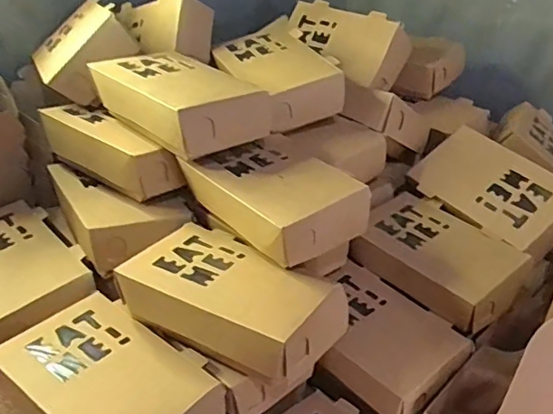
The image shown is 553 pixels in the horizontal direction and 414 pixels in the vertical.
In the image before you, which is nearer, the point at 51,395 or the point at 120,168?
the point at 51,395

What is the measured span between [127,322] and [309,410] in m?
0.160

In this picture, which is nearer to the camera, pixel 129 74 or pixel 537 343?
pixel 537 343

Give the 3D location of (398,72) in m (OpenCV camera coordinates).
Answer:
(0.143, -0.157, 0.638)

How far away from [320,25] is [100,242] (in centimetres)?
37.9

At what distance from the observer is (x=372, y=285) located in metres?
0.503

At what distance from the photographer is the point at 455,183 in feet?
1.800

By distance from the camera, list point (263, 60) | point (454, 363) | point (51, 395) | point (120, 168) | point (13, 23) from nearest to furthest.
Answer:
point (51, 395) → point (454, 363) → point (120, 168) → point (263, 60) → point (13, 23)

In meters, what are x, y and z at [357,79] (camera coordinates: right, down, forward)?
(0.093, -0.147, 0.630)

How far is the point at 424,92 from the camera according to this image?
0.667 metres

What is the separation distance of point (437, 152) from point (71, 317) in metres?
0.386

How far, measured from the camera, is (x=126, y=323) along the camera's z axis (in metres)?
0.426

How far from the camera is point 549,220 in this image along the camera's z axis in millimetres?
497

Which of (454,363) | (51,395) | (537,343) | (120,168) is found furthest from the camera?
(120,168)

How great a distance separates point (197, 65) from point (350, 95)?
210 mm

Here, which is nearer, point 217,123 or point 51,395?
point 51,395

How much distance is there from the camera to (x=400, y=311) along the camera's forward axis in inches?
18.82

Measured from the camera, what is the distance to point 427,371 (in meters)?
0.420

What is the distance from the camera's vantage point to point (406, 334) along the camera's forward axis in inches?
17.82

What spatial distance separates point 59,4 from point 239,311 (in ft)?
1.791

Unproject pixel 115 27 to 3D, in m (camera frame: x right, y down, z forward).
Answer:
(-0.157, -0.175, 0.548)

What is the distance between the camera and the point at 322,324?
15.26 inches

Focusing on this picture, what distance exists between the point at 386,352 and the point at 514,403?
0.109 m
